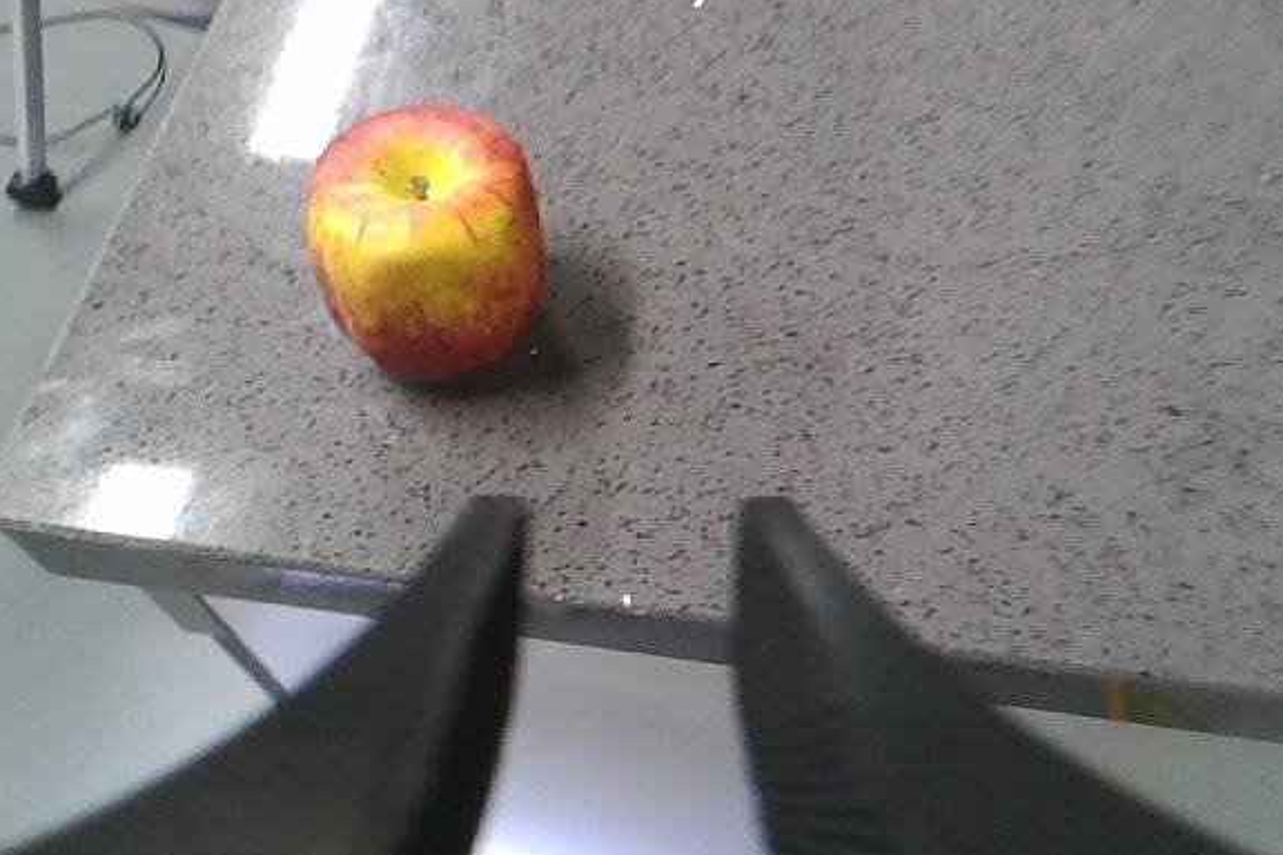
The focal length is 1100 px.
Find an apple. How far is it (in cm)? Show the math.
Pixel: (426, 234)
Edges: (404, 107), (447, 378)
Size in pixels = √((447 − 404)² + (378 − 107)²) = 274 px
Actual size ≈ 8.0 cm
Distance from the camera = focal length × actual size / size in pixels = 1100 × 8.0 / 274 = 32.1 cm
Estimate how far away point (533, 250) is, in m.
0.32
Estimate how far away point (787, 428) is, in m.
0.34
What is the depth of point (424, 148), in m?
0.31
